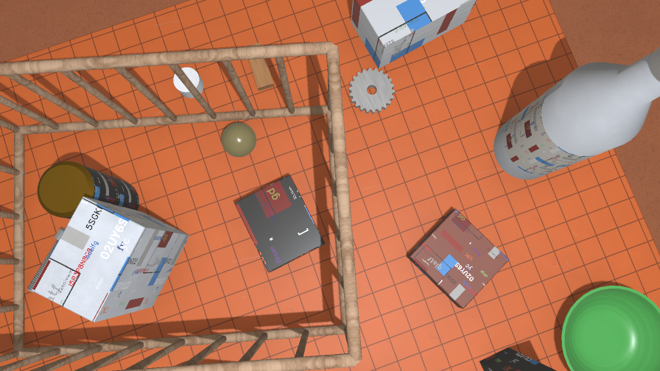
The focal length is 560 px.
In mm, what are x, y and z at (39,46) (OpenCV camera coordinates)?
(-733, -350, 1409)

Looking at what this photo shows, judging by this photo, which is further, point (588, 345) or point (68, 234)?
point (588, 345)

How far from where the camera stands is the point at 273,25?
0.680 metres

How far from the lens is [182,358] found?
0.628 m

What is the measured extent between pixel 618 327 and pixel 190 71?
0.569m

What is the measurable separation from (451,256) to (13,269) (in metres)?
0.492

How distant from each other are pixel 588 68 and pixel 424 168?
0.758ft

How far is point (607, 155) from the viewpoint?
661 mm

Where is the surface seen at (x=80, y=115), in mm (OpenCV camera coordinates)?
(-270, -75, 605)

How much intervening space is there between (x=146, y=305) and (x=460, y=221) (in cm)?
35.7

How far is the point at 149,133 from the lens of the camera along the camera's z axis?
662mm

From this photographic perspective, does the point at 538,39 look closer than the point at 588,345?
No

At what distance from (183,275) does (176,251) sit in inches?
1.38

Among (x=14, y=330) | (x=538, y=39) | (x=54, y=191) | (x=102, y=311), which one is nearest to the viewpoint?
(x=102, y=311)

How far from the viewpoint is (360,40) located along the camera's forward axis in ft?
2.225

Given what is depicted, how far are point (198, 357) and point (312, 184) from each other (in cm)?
24.5

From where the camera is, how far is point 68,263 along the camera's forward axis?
48.1cm

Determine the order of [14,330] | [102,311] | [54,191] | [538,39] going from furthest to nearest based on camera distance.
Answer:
1. [538,39]
2. [14,330]
3. [54,191]
4. [102,311]

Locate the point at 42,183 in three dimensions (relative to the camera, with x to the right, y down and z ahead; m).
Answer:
(-0.267, -0.002, 0.518)

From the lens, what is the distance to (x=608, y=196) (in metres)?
0.654

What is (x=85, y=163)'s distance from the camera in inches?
25.85

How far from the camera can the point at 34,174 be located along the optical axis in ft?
2.147
